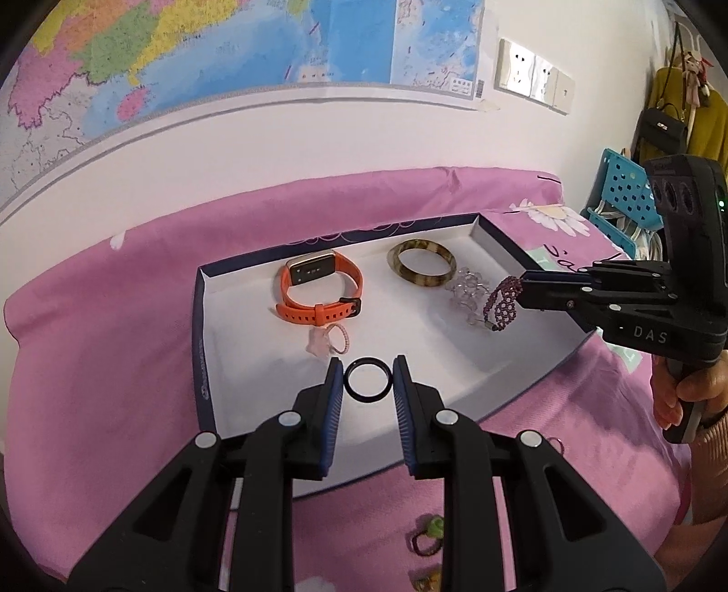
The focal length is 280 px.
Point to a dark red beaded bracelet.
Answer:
(501,305)

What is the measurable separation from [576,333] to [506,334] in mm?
77

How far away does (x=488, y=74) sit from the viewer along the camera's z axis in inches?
11.02

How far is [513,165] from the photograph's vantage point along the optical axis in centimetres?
42.6

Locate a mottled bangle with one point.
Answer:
(421, 264)

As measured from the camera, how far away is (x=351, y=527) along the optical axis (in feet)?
0.37

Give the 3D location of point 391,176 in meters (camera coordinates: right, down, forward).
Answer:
(0.033, -0.149, 0.332)

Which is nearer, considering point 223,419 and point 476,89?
point 223,419

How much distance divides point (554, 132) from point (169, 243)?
681 mm

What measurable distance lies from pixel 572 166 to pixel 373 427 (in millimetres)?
745

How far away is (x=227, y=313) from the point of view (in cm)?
20.7

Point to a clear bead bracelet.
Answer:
[469, 289]

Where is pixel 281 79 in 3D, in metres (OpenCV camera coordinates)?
(-0.084, -0.213, 0.208)

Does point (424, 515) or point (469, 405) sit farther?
point (469, 405)

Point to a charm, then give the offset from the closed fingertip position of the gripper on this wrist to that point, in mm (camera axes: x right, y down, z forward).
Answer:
(328, 342), offset (-27, 0, 65)

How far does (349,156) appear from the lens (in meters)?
0.30

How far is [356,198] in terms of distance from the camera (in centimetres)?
32.0

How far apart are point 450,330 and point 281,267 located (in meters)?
0.15

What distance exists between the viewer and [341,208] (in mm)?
319

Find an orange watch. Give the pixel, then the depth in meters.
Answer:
(319, 287), 0.236 meters

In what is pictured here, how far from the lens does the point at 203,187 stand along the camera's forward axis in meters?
0.25

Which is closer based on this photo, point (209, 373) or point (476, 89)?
point (209, 373)

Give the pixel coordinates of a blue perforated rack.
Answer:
(624, 196)
